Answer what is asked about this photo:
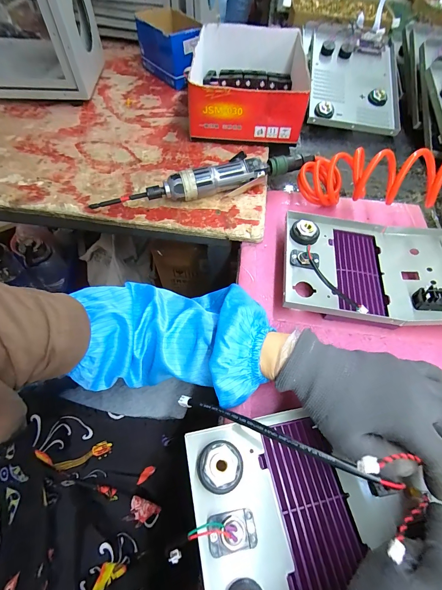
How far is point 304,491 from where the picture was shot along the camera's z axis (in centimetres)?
24.3

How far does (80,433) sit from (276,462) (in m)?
0.250

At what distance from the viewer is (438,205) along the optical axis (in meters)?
0.461

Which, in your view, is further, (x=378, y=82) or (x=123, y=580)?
(x=378, y=82)

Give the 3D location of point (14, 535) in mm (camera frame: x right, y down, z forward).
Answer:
(-160, 185, 212)

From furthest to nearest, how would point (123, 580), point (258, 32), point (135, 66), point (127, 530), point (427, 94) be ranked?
point (135, 66), point (258, 32), point (427, 94), point (127, 530), point (123, 580)

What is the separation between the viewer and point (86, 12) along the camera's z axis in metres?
0.666

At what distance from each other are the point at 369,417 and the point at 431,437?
0.137 ft

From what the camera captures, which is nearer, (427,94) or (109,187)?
(109,187)

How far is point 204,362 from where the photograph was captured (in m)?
0.278

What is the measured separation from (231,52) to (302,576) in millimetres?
833

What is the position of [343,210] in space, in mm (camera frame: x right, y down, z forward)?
(199, -136, 445)

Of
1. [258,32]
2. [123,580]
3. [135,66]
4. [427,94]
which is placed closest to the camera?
[123,580]

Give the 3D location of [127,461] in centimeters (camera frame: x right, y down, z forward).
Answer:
(-13.0, 23.1, 38.3)

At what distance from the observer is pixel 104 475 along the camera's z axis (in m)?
0.367

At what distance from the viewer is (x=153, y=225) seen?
40.4cm

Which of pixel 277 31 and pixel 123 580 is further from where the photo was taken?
pixel 277 31

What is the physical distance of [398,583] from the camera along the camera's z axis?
154 millimetres

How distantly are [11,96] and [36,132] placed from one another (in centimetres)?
13.3

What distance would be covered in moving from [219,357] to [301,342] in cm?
7.7

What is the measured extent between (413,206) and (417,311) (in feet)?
0.731

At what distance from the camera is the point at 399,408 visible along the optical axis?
204 millimetres

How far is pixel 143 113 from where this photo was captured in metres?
0.578
